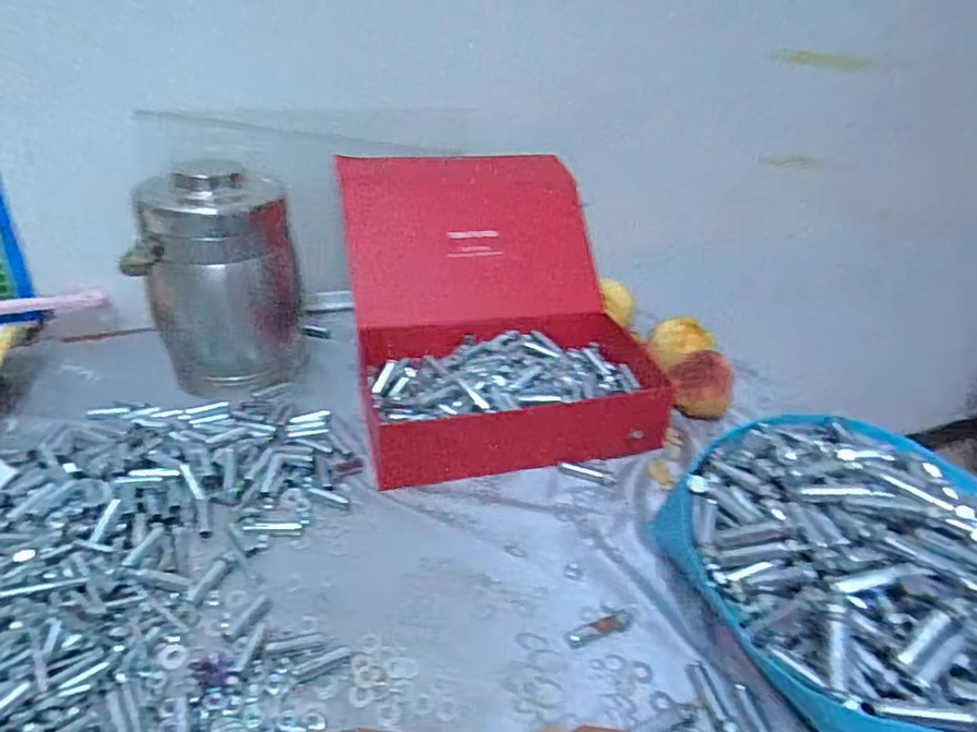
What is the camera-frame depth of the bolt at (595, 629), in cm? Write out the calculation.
Edge pixels: (566, 641), (632, 616)
Actual span across the line of sight ≈ 5.3 cm
Span in pixels = √((632 − 566)² + (641 − 616)²) = 71 px
Focal length ≈ 630 px
Distance = focal length × actual span / span in pixels = 630 × 5.3 / 71 = 47.0 cm
